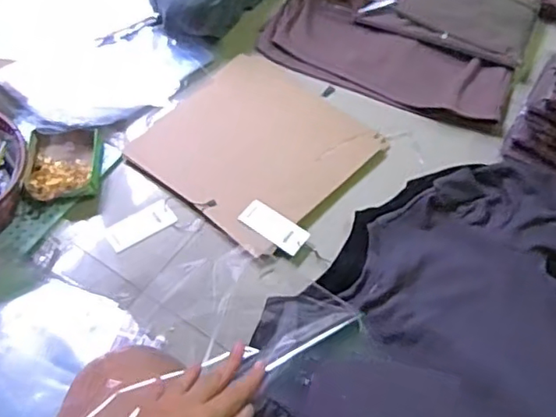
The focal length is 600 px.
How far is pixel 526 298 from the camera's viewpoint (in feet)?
2.398

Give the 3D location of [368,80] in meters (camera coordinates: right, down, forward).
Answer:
(0.144, -0.203, 0.951)

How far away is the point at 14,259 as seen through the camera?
2.428 ft

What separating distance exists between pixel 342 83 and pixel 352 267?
1.109ft

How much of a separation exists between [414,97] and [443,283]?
1.059 ft

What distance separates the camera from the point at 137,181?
809 millimetres

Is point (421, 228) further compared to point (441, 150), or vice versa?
point (441, 150)

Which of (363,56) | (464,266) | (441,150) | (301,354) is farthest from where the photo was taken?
(363,56)

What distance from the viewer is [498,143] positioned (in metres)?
0.899

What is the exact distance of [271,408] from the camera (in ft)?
2.070

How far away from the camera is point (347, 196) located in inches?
32.32

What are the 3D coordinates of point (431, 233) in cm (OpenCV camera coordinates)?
(20.1, 3.3, 78.3)

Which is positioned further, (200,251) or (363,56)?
(363,56)

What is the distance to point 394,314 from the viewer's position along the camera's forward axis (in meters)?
0.706

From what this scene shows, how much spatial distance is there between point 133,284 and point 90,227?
0.347 ft

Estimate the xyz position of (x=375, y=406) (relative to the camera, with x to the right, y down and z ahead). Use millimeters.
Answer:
(107, 217, 655)

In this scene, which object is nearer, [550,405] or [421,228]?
[550,405]

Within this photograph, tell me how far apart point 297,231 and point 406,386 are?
0.235m

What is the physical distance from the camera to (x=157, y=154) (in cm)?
83.8

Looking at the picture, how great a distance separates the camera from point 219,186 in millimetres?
808

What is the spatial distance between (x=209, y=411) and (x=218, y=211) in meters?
0.417

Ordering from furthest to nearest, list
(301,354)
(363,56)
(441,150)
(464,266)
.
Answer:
(363,56), (441,150), (464,266), (301,354)

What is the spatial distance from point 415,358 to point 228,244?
0.268 m
